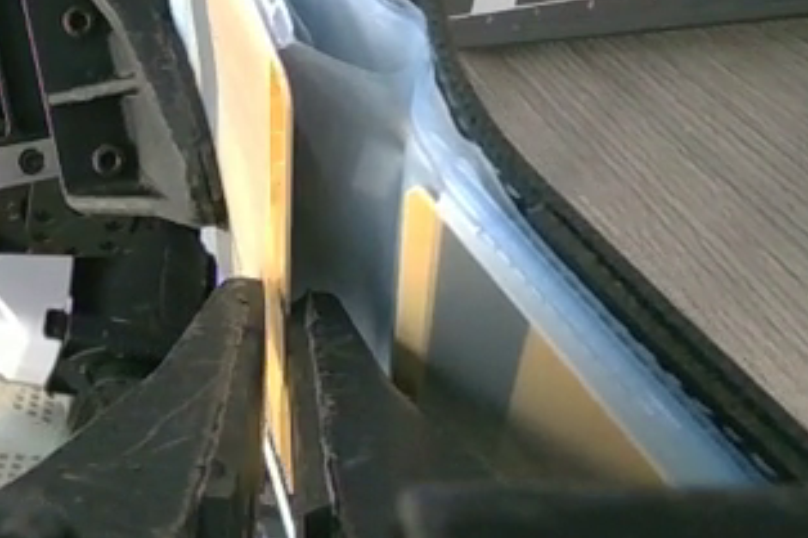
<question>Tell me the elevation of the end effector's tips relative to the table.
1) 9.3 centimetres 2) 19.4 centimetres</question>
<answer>2</answer>
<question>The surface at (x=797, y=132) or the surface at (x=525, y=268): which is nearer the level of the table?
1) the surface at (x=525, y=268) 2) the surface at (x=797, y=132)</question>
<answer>2</answer>
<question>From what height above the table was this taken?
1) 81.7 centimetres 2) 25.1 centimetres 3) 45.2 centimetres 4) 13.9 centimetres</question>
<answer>2</answer>
